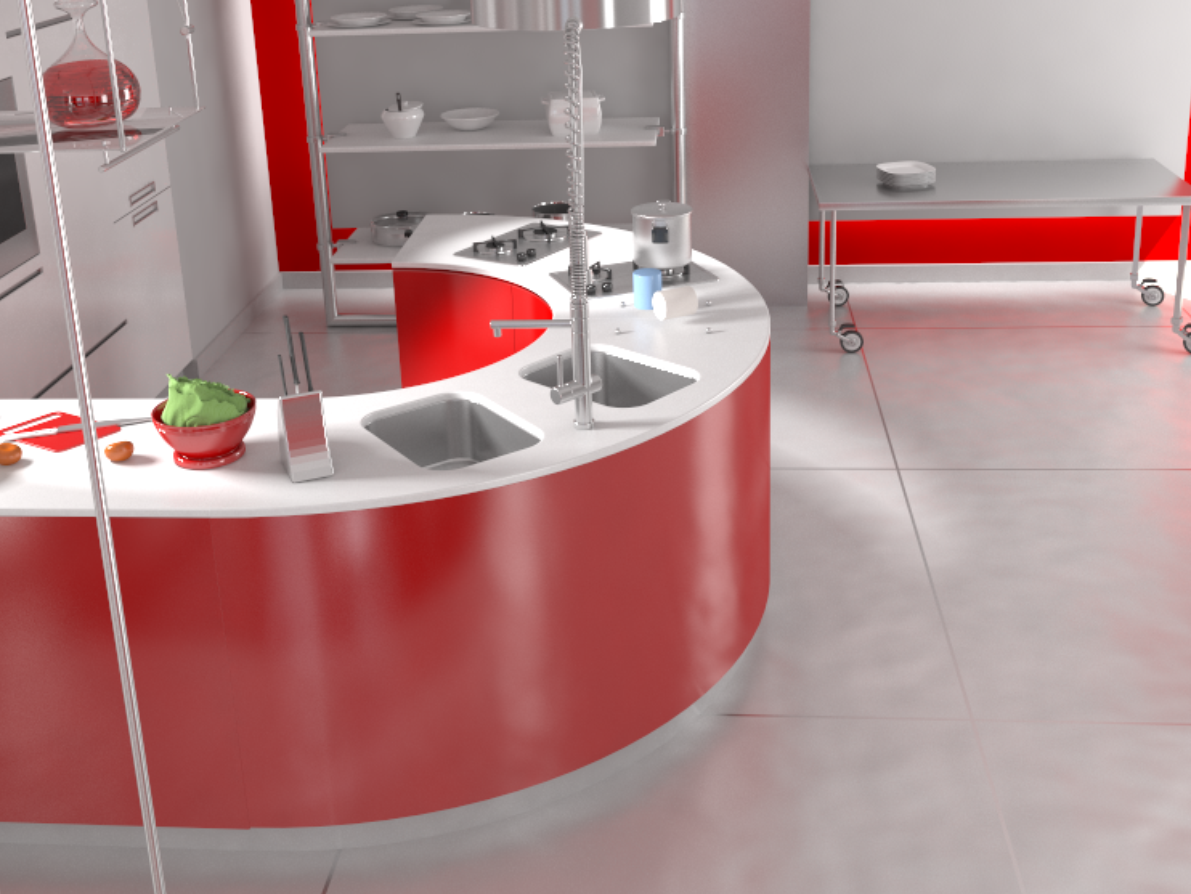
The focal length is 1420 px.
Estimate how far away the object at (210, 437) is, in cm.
319.2
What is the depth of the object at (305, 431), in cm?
309.6
